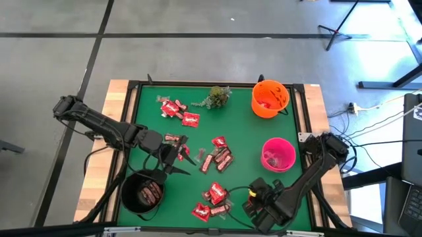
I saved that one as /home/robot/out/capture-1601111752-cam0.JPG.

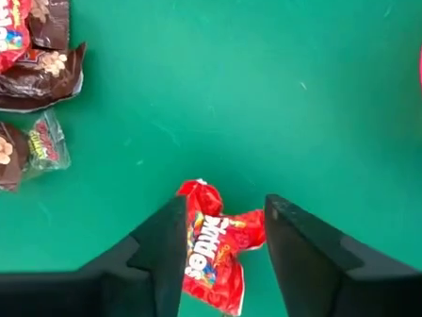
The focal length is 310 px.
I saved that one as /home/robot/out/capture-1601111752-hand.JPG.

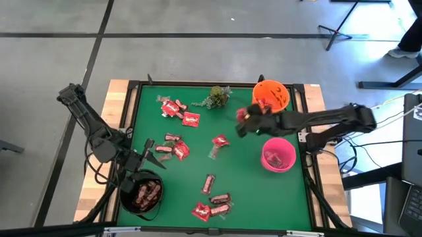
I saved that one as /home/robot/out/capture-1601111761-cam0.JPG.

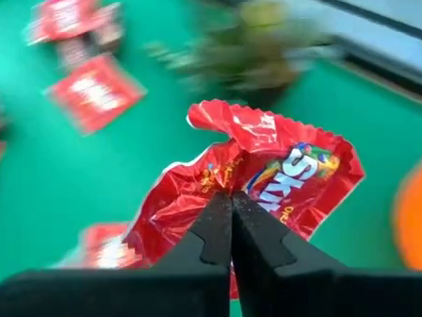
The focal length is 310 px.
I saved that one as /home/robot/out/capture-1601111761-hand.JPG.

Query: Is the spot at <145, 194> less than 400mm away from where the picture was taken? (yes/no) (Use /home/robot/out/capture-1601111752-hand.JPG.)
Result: yes
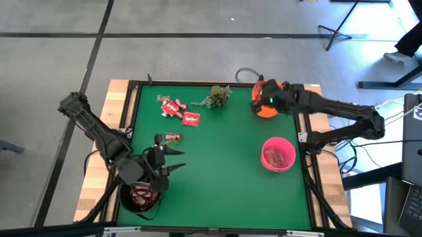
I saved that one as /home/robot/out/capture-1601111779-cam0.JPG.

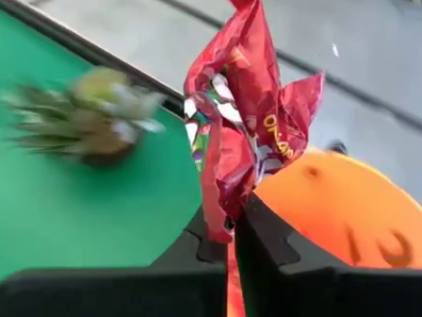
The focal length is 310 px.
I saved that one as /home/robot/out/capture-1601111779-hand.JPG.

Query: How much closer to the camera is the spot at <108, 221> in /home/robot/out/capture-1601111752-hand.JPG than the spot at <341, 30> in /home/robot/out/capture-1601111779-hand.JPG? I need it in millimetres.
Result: 1829mm
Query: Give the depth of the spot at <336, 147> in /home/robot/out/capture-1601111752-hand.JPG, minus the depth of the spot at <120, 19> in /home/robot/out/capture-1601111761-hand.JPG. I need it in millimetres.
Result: -218mm
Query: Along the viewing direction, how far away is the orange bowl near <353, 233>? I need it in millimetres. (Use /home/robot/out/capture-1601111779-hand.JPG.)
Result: around 303mm
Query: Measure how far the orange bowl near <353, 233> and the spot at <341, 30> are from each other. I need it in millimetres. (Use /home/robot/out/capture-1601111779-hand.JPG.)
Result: around 2074mm
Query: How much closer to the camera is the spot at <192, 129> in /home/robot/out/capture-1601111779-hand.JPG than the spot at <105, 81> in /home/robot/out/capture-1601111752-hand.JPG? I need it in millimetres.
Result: 110mm
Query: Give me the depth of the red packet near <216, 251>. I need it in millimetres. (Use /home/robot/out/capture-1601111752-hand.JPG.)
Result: around 175mm
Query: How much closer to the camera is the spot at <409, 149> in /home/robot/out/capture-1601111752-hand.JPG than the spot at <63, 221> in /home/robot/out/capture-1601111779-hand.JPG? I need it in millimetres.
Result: 129mm
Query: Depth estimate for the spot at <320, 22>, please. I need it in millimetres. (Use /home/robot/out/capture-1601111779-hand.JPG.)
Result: around 2036mm
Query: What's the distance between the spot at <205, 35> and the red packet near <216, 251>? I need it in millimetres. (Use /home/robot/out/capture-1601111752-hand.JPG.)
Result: around 133mm
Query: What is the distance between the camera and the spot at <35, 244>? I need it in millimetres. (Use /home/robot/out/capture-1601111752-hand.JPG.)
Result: around 198mm
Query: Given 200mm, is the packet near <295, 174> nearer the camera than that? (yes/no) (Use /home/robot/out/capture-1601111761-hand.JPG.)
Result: yes
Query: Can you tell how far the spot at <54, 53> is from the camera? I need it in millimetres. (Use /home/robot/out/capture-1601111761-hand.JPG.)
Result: around 393mm
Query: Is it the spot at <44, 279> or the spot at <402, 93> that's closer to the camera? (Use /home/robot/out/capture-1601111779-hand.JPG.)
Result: the spot at <44, 279>
